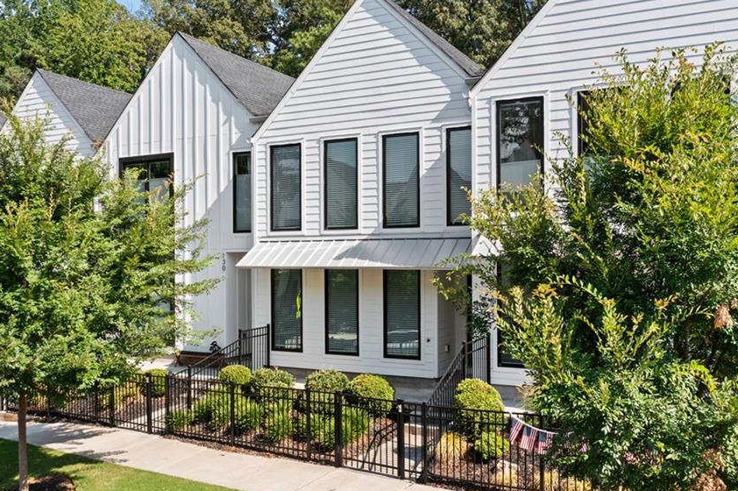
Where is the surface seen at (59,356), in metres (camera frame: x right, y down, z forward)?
(-4.09, 1.46, 8.25)

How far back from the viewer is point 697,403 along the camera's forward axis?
4391 mm

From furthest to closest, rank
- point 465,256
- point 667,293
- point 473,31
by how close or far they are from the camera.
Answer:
point 473,31 → point 465,256 → point 667,293

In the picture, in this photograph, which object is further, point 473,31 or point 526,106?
point 473,31

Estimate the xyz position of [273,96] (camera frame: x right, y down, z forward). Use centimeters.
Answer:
(-312, -482, 2071)

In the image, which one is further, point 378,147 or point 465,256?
point 378,147

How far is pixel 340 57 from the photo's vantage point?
15.9 meters

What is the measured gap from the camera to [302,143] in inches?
642

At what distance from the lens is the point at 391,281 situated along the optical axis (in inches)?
603

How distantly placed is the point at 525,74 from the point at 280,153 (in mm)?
6673

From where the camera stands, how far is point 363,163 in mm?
15576

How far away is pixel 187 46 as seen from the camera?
19.0 m

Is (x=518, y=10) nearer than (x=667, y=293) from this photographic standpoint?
No

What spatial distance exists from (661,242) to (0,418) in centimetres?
1448

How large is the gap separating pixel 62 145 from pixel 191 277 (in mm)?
9312

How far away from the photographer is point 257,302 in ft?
55.4

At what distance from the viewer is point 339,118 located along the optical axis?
15892 millimetres

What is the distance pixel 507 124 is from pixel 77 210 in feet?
28.0

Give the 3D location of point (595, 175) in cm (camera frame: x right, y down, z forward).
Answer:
(189, -58, 537)

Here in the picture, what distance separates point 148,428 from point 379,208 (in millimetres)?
7148

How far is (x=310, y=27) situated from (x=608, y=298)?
134ft

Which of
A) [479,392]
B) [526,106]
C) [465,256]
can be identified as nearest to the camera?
[465,256]

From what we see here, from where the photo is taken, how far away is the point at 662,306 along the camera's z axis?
4527 millimetres
